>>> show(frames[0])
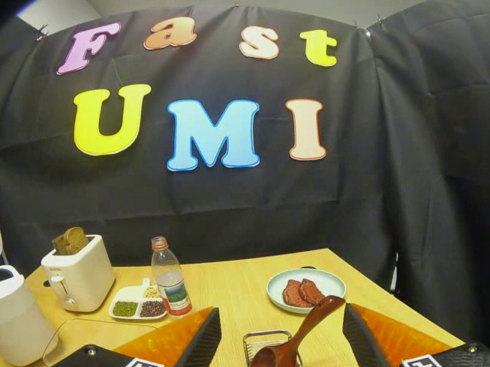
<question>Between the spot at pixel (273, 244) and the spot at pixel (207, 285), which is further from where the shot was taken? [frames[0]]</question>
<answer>The spot at pixel (273, 244).</answer>
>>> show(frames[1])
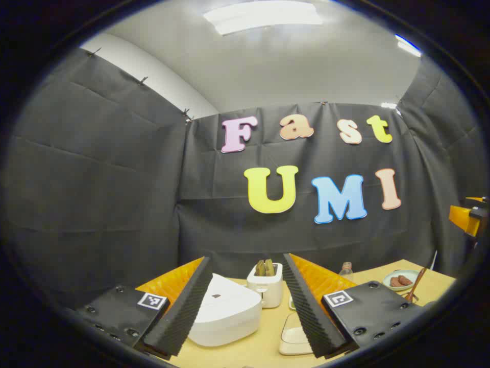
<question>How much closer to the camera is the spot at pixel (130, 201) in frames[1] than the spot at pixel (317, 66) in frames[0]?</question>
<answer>17.7 cm.</answer>
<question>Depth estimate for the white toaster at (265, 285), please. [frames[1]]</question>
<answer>50.6 cm.</answer>
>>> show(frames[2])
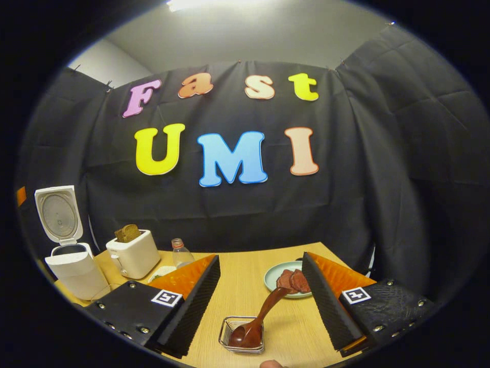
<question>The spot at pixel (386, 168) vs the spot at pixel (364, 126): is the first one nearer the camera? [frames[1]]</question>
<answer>Yep.</answer>
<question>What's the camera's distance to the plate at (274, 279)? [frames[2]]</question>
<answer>45.1 cm.</answer>
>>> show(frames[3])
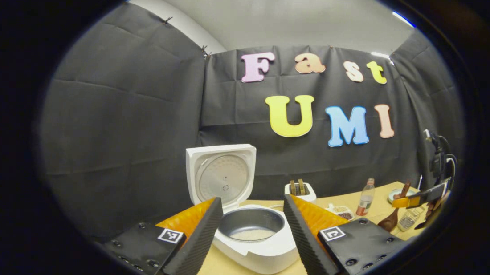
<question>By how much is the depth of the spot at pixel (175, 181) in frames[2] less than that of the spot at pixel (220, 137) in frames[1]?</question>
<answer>42.2 cm.</answer>
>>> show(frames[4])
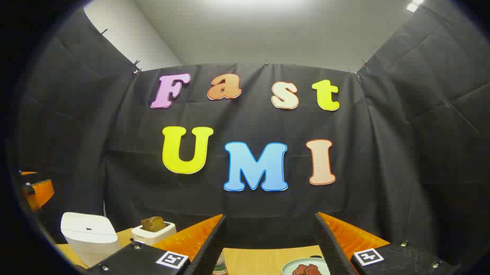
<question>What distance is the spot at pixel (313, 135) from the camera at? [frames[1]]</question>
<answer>106.0 cm.</answer>
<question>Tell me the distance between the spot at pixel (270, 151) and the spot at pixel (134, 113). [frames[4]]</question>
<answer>109.8 cm.</answer>
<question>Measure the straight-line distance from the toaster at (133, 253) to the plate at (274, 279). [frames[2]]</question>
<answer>51.3 cm.</answer>
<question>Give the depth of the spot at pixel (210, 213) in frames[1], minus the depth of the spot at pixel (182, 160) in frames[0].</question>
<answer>18.5 cm.</answer>
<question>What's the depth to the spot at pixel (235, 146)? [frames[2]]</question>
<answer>86.1 cm.</answer>
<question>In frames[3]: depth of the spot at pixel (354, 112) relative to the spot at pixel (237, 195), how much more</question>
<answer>31.4 cm.</answer>
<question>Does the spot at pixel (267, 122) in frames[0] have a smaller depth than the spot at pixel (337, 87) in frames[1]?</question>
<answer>Yep.</answer>
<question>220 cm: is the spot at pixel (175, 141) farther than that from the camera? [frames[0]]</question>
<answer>Nope.</answer>
